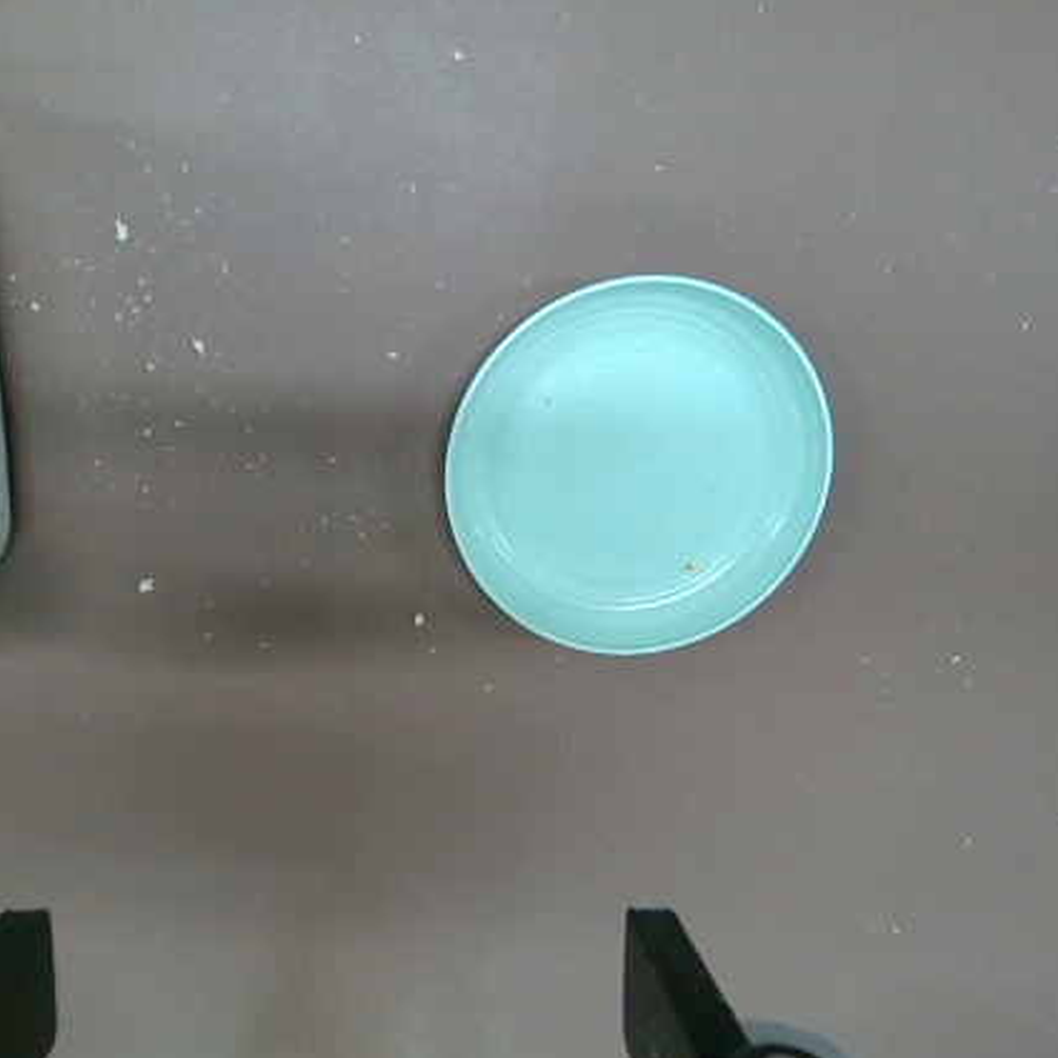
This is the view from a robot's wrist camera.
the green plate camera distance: 0.511 m
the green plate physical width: 0.200 m
